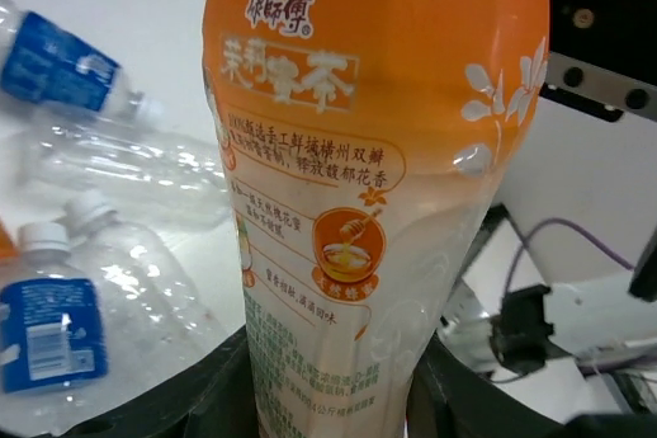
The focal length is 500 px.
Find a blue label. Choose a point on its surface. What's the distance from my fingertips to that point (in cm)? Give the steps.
Where the fingertips would meet: at (333, 333), depth ≈ 14.9 cm
Blue label: at (52, 65), depth ≈ 36.0 cm
Ahead = object depth - fingertip depth = 36.0 - 14.9 = 21.1 cm
Right of the fingertips ≈ -21.5 cm
Down from the fingertips ≈ -17.3 cm
Straight-line distance = sqrt(ahead^2 + right^2 + down^2) = sqrt(21.1^2 + (-21.5)^2 + (-17.3)^2) = 34.7 cm
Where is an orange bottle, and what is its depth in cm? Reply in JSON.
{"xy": [373, 94], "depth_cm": 6.5}
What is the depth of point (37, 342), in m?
0.302
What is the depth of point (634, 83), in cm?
15.4
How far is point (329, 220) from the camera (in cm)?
7.7
